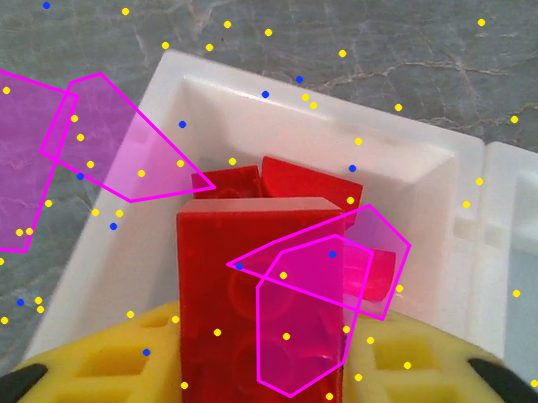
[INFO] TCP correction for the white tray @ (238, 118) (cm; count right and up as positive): -1.2, 2.7
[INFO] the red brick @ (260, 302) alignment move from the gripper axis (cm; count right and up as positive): -0.1, 2.1
